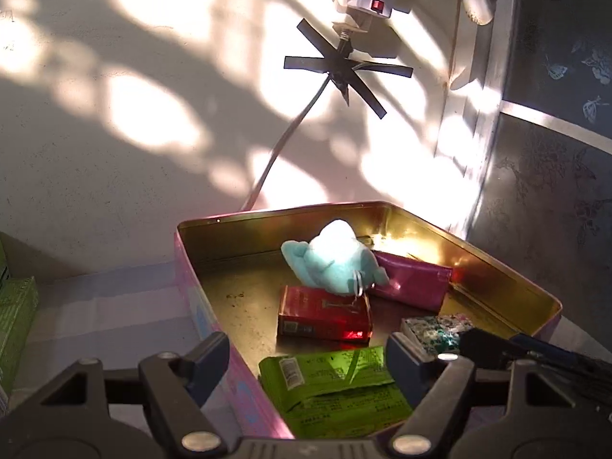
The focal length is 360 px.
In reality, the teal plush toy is 7.1 centimetres wide.
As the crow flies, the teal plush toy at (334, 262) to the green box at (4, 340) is 31.2 centimetres.
